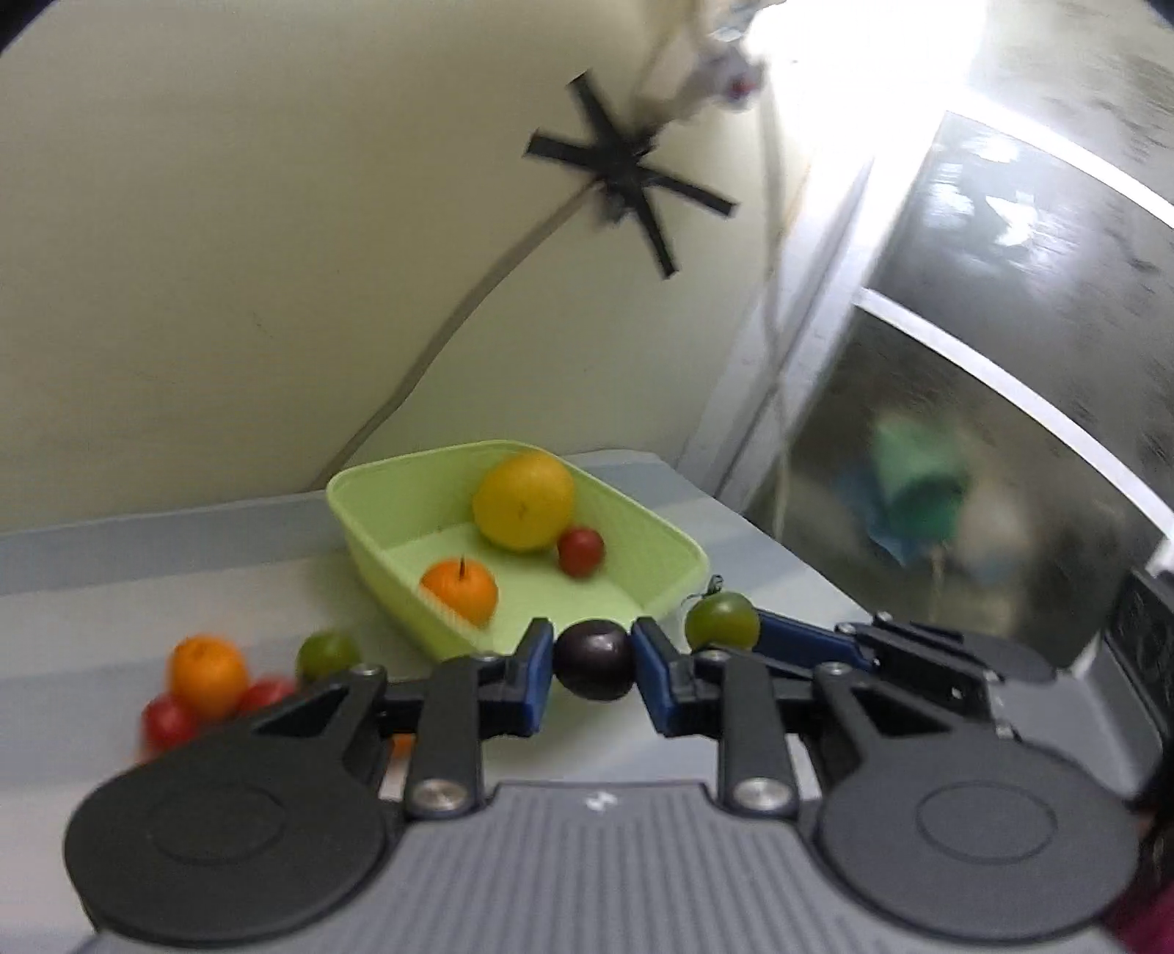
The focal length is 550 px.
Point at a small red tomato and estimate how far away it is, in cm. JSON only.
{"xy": [580, 550], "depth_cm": 33.0}
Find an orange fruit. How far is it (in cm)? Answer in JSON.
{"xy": [461, 591], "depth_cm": 24.7}
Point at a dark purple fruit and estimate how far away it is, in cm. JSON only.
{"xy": [595, 659], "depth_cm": 13.8}
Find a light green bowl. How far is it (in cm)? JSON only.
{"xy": [367, 544], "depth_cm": 22.4}
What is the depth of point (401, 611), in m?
0.24
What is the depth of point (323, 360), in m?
0.29
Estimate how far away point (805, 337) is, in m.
0.55
